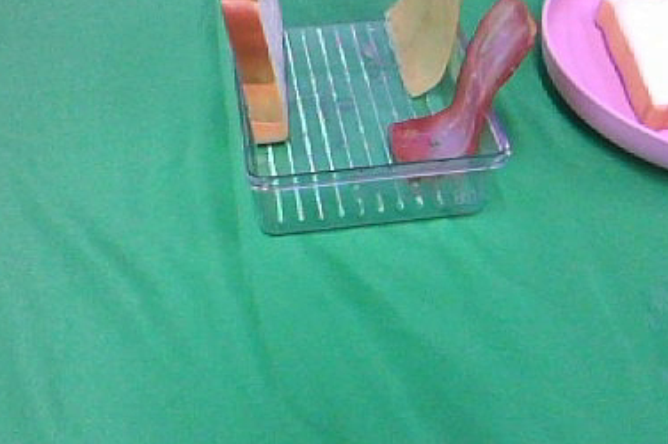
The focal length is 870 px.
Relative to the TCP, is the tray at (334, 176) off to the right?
yes
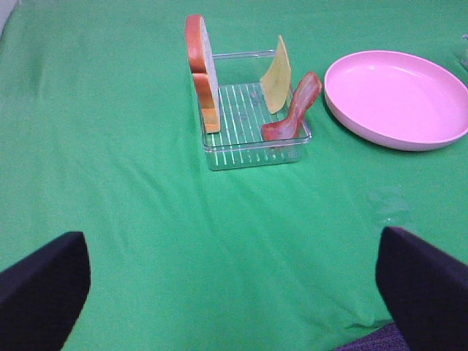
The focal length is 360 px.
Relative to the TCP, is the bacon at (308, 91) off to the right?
yes
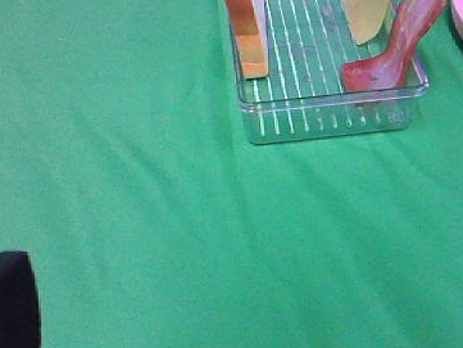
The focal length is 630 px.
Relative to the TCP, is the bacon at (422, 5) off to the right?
yes
